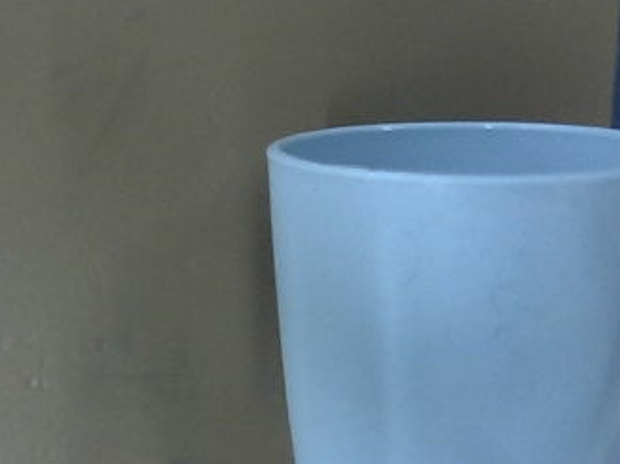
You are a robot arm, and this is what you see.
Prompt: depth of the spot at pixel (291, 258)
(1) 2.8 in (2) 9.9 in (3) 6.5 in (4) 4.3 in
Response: 3

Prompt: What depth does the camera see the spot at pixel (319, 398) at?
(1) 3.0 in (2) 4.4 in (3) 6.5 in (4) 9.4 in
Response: 3

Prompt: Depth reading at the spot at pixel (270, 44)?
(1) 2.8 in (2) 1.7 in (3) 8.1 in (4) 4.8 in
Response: 3

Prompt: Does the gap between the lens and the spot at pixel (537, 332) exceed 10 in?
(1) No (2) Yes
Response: 1

